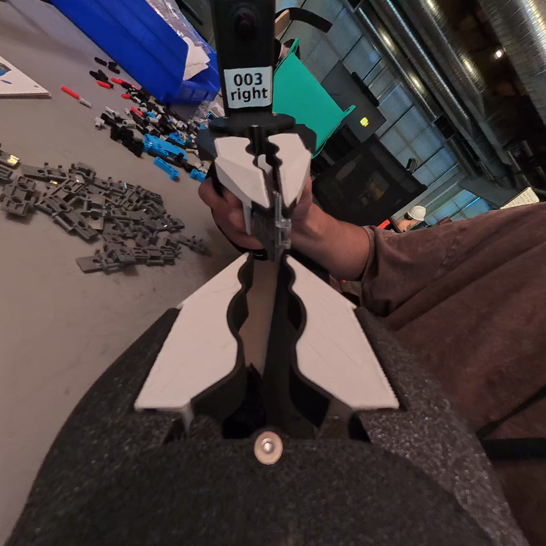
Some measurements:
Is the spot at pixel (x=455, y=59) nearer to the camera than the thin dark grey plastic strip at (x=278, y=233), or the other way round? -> the thin dark grey plastic strip at (x=278, y=233)
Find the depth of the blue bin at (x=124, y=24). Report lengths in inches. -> 16.0 inches
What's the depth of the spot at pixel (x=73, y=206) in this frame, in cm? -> 20.5 centimeters
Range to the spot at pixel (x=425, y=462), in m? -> 0.052 meters
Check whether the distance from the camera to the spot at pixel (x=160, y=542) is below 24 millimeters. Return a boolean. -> false
